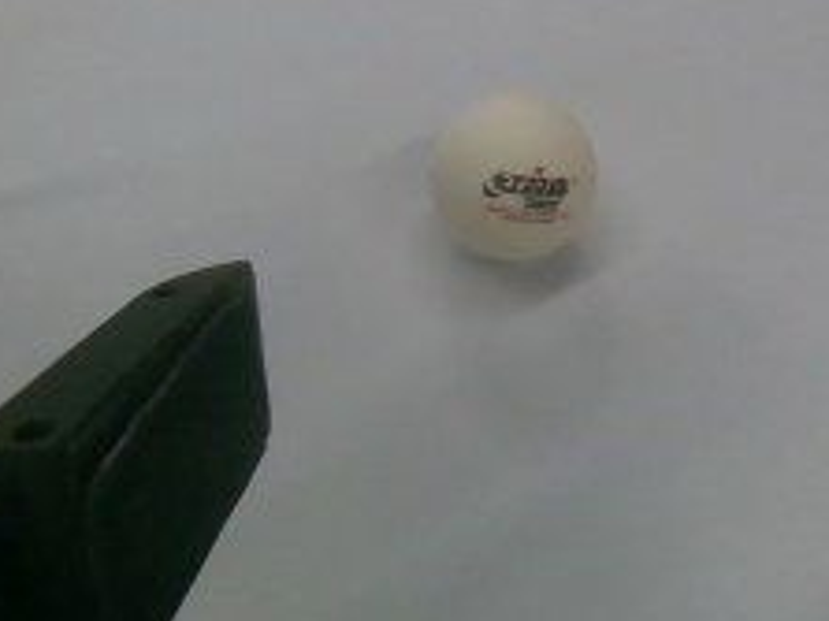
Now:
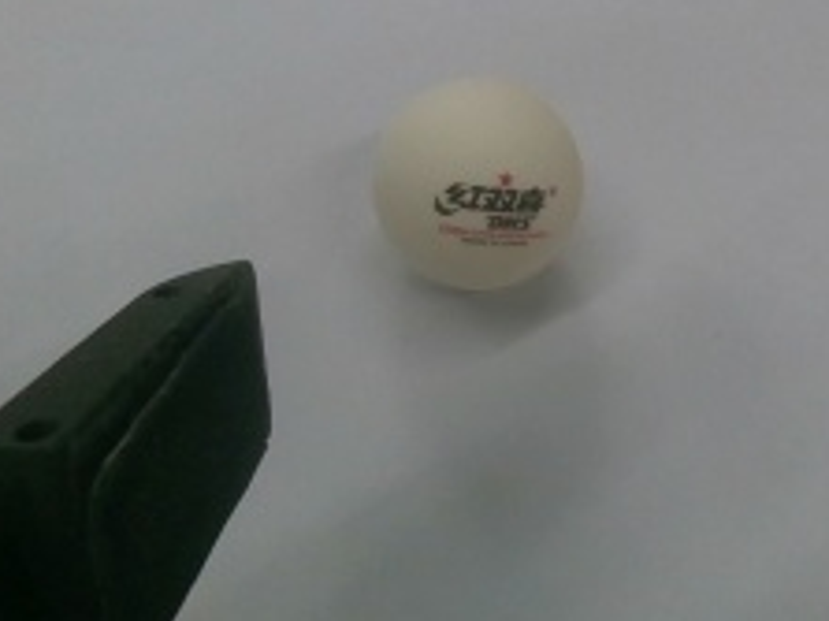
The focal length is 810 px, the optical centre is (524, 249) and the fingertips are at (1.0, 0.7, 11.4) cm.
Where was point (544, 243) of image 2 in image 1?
[567, 222]
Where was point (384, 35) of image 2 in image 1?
[425, 55]
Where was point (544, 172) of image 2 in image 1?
[568, 166]
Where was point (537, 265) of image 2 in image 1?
[560, 240]
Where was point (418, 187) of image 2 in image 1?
[468, 177]
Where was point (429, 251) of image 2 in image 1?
[475, 227]
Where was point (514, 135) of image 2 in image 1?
[544, 137]
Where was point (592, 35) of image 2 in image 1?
[602, 56]
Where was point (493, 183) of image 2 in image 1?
[529, 172]
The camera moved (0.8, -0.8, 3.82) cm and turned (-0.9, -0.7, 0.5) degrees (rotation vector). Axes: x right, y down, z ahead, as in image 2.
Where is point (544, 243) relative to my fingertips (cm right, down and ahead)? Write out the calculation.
Match in image 1: (567, 222)
Lens distortion: small
Corrected for the turn = (567, 222) rotated by (0.9, 0.7, -0.5) degrees = (577, 209)
Disparity in y = 209 - 243 = -34 px
Pixels from centre = 209 - 249 = -40 px
Depth = (focal length × move down - pixels from centre × move ahead) / disparity = (810 × (-0.8) - (-40) × 3.82) / (-34) = (-648 - (-152.8)) / (-34) = -495.2 / (-34) = 14.6 cm
Right of the camera = (x - centre x) × depth / focal length = (544 - 524) × 14.6 / 810 = 0.4 cm
Down from the camera = (y - centre y) × depth / focal length = (243 - 249) × 14.6 / 810 = -0.1 cm
From the fingertips = (right, down, depth) - fingertips = (0.4, -0.1, 14.6) - (1.0, 0.7, 11.4) = (-0.6, -0.8, 3.2) cm
Between the fingers? no
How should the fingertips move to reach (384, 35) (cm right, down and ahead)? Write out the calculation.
Match in image 1: (425, 55)
Lens distortion: small
Corrected for the turn = (425, 55) rotated by (0.9, 0.7, -0.5) degrees = (433, 43)
Disparity in x = 433 - 384 = 49 px
Pixels from centre = 433 - 524 = -91 px
Depth = (focal length × move right - pixels from centre × move ahead) / disparity = (810 × 0.8 - (-91) × 3.82) / 49 = (648 - (-347.62)) / 49 = 995.62 / 49 = 20.3 cm
Right of the camera = (x - centre x) × depth / focal length = (384 - 524) × 20.3 / 810 = -3.5 cm
Down from the camera = (y - centre y) × depth / focal length = (35 - 249) × 20.3 / 810 = -5.4 cm
From the fingertips = (right, down, depth) - fingertips = (-3.5, -5.4, 20.3) - (1.0, 0.7, 11.4) = (-4.5, -6.1, 8.9) cm
Between the fingers? no
